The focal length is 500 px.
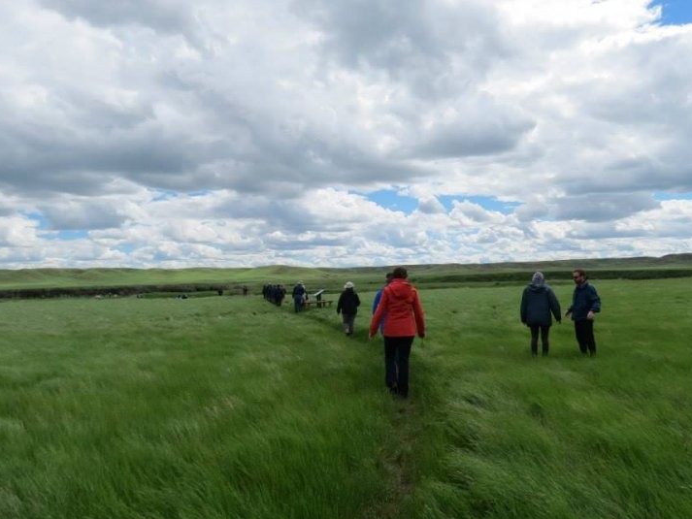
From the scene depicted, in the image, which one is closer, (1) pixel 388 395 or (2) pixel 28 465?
(2) pixel 28 465

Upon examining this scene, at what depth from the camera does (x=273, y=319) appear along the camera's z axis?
26139mm

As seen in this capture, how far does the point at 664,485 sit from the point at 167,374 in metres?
8.44

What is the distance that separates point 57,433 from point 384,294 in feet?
17.4

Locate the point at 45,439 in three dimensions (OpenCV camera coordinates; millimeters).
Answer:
(-3516, 2114, 5834)

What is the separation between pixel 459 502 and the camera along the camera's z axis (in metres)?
3.98

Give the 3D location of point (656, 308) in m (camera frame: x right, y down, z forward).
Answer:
(15.40, 2.43, 25.28)

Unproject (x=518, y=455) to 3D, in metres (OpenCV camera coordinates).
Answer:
(1.66, 1.89, 4.88)

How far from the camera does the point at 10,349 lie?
1611cm

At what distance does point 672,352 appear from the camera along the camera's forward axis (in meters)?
11.1

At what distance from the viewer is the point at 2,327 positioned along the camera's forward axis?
27698 millimetres

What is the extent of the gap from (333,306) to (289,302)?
14.1 meters

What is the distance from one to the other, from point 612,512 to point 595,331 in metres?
14.2

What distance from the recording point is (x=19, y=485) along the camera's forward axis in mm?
4391

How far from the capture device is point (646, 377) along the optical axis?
27.6ft

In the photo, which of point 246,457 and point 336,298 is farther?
point 336,298

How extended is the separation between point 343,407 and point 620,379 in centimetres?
496

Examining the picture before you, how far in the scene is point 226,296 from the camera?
70.2 metres

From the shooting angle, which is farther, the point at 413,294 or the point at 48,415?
the point at 413,294

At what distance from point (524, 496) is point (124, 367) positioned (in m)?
9.73

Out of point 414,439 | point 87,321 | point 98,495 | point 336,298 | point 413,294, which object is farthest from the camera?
point 336,298

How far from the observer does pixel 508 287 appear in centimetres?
7276

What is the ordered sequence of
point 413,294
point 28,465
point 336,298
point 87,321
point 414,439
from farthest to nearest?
point 336,298, point 87,321, point 413,294, point 414,439, point 28,465
